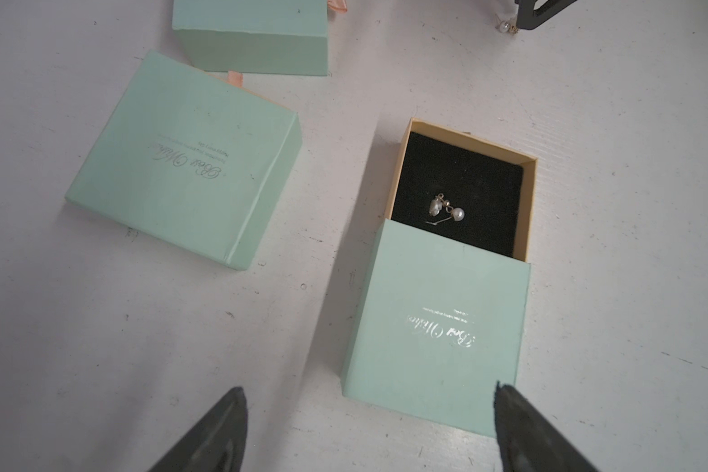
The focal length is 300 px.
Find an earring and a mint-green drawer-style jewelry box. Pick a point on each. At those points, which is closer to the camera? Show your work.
Earring: pixel (438, 203), depth ≈ 20.5 cm
Mint-green drawer-style jewelry box: pixel (187, 167), depth ≈ 15.8 cm
Compare the depths: 15.8 < 20.5
Answer: mint-green drawer-style jewelry box
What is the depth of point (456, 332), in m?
0.17
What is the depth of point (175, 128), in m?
0.16
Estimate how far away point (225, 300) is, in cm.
18.8
